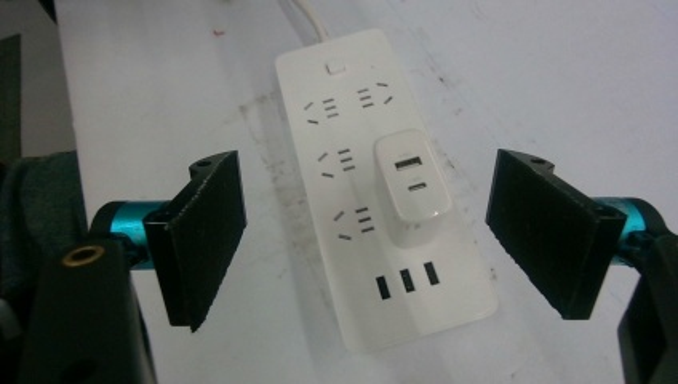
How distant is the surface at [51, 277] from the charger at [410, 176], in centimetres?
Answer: 13.3 centimetres
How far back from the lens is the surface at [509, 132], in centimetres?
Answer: 25.2 centimetres
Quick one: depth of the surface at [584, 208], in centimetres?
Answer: 7.6 centimetres
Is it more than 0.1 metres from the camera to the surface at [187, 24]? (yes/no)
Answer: yes
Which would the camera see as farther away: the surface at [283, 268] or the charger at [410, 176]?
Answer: the surface at [283, 268]
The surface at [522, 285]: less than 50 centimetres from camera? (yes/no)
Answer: yes
